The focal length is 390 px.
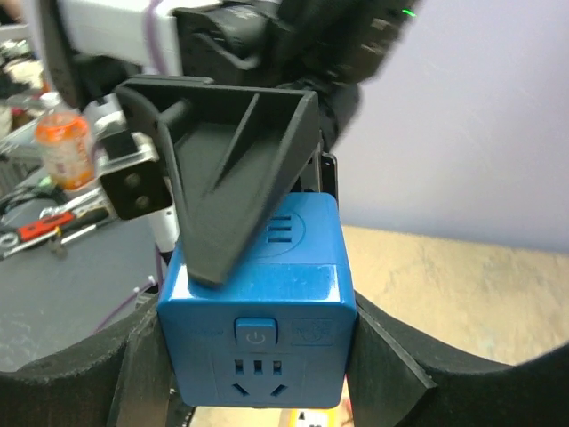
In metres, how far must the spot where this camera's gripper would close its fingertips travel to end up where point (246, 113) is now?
0.07

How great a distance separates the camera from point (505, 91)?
58.4cm

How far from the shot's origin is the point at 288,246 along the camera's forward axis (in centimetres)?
12.2

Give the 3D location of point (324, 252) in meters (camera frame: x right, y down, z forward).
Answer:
(0.012, 0.012, 0.120)

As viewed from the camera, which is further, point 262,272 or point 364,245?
point 364,245

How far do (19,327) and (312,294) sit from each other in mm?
606

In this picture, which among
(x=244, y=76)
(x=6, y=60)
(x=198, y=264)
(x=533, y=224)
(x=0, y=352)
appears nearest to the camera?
(x=198, y=264)

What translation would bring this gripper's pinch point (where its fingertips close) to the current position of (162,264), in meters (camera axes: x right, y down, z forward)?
(-0.162, 0.044, 0.385)

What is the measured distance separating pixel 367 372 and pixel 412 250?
0.63 metres

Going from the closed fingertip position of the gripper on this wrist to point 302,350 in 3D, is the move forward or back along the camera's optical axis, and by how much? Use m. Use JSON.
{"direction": "back", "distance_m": 0.034}

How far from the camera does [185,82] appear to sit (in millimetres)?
171

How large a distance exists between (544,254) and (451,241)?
15.3 cm

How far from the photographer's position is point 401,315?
0.58 meters

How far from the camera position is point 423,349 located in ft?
0.25

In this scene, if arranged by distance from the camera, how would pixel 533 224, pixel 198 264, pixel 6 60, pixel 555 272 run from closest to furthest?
pixel 198 264
pixel 555 272
pixel 533 224
pixel 6 60

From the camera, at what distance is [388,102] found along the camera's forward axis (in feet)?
2.06

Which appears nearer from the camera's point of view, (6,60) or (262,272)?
(262,272)

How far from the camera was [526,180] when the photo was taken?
653 mm

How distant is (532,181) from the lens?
0.65 meters

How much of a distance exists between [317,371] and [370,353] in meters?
0.03

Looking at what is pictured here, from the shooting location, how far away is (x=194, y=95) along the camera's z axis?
0.17m

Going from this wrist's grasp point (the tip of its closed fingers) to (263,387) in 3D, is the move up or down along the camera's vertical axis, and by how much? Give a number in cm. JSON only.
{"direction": "down", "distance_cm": 2.8}

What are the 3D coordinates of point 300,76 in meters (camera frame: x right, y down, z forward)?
(0.009, -0.082, 0.233)

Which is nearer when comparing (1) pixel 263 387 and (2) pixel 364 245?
(1) pixel 263 387

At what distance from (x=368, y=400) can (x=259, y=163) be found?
0.283ft

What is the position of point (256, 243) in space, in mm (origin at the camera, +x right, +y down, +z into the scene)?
(-9, 10, 123)

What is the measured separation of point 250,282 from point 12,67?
1665 millimetres
